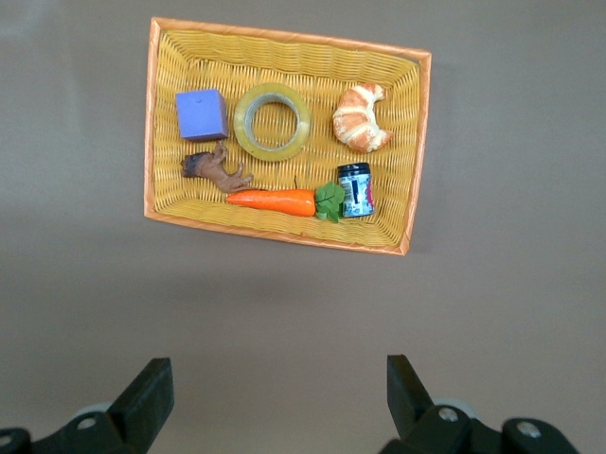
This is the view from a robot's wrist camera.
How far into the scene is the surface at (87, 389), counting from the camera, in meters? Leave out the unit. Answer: 0.645
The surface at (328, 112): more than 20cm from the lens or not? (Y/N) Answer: Y
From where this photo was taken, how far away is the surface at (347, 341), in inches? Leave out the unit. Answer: 24.3
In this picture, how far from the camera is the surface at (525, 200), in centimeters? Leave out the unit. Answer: 57.9
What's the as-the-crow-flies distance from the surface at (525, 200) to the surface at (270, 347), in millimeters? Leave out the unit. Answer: 482
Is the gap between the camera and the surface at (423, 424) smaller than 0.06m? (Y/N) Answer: N
